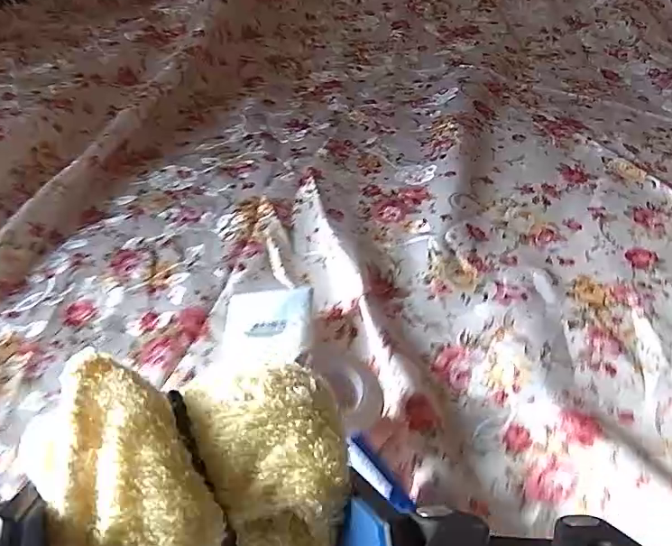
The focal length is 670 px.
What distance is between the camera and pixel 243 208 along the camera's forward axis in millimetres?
503

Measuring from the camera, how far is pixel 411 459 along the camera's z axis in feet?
1.022

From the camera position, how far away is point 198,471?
0.383ft

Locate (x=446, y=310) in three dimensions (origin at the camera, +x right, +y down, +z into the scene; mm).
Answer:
(67, 22, 404)

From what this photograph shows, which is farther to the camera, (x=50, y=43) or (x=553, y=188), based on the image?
(x=50, y=43)

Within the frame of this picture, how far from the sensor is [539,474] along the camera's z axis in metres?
0.301

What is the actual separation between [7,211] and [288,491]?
49.2 cm

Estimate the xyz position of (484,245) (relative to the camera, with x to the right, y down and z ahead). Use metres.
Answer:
(0.101, -0.019, 0.447)

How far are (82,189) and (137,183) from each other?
47mm

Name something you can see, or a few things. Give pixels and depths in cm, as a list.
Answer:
- floral bedspread (456, 83): 64.2 cm

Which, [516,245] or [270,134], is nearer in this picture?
[516,245]

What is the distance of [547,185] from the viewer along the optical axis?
1.631 feet

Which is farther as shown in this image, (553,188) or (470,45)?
(470,45)

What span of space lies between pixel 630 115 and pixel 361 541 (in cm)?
60.9

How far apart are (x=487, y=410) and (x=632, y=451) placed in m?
0.083

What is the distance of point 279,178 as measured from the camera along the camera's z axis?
530mm

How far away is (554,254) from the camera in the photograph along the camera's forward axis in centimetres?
43.4

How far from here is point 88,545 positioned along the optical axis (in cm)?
10.1
